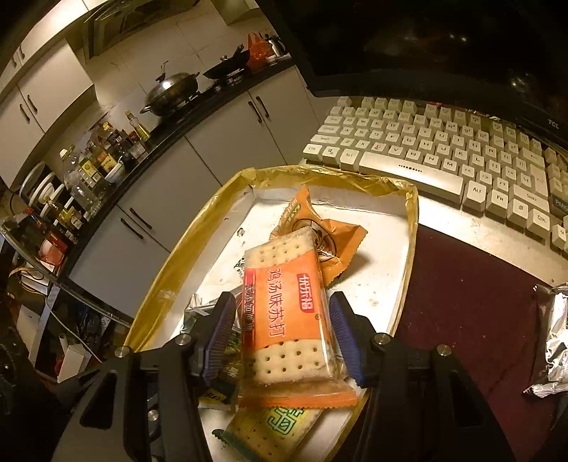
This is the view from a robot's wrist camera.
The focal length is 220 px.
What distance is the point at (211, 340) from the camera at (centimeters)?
Looks like 7.6 cm.
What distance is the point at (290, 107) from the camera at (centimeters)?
Looks like 106.5 cm.
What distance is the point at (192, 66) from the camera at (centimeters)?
Looks like 100.5 cm.
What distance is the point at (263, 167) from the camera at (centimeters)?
Looks like 109.2 cm.
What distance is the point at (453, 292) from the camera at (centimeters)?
Looks like 12.0 cm.
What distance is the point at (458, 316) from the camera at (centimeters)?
Looks like 10.9 cm.
